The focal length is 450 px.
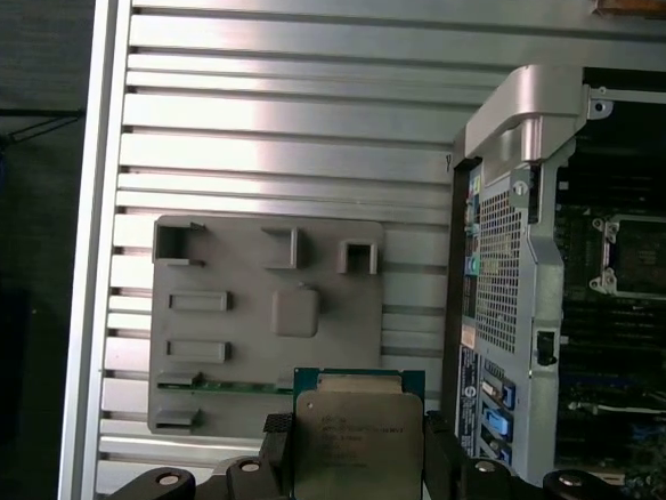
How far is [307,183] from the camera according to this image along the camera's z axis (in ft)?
1.446

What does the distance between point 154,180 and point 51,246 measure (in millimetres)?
1075

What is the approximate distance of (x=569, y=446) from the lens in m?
0.404

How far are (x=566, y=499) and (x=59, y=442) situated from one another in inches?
59.59

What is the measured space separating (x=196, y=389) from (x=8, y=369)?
1.124 m

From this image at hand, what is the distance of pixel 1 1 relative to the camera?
4.431 feet

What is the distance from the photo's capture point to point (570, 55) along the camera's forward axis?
17.41 inches

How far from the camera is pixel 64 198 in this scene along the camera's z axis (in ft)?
4.305

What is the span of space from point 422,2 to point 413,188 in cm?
18.5

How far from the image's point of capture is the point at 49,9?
4.421 ft

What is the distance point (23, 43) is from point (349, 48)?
4.492ft

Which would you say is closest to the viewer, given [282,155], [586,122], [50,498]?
[586,122]

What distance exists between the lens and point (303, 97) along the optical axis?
0.444m

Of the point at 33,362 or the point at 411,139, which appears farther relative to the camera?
the point at 33,362

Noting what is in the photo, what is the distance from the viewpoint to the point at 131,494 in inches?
3.70

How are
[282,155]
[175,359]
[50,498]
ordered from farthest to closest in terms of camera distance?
[50,498] > [282,155] > [175,359]

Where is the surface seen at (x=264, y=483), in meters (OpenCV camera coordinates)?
(-0.015, 0.051, 0.099)

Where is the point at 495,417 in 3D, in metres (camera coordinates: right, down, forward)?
(0.108, 0.111, 0.300)

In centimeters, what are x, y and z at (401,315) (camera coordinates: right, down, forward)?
(6.6, 6.3, 43.4)

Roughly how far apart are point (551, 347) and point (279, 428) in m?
0.189

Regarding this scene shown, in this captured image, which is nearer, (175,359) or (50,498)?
(175,359)

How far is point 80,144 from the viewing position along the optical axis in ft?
4.337

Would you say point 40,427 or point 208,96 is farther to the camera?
point 40,427
